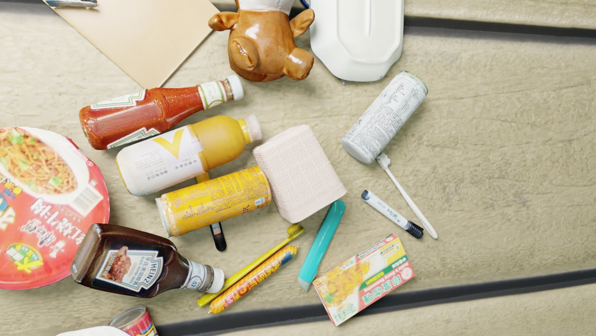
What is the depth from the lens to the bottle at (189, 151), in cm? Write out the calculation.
Edges: (120, 176), (259, 125)
True span across the line of sight ≈ 19.8 cm
Apparent span = √((259 - 120)² + (176 - 125)²) = 148 px
Focal length ≈ 430 px
Depth = focal length · true span / apparent span = 430 · 19.8 / 148 = 57.5 cm
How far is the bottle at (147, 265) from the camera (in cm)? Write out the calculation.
Edges: (76, 252), (224, 282)
True span across the line of sight ≈ 19.6 cm
Apparent span = √((224 - 76)² + (282 - 252)²) = 151 px
Depth = focal length · true span / apparent span = 430 · 19.6 / 151 = 55.8 cm
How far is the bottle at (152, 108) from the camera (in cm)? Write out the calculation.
Edges: (82, 130), (242, 85)
True span across the line of sight ≈ 21.8 cm
Apparent span = √((242 - 82)² + (130 - 85)²) = 166 px
Depth = focal length · true span / apparent span = 430 · 21.8 / 166 = 56.5 cm
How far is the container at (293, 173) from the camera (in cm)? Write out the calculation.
Edges: (274, 135), (318, 211)
True span across the line of sight ≈ 12.3 cm
Apparent span = √((318 - 274)² + (211 - 135)²) = 88 px
Depth = focal length · true span / apparent span = 430 · 12.3 / 88 = 60.1 cm
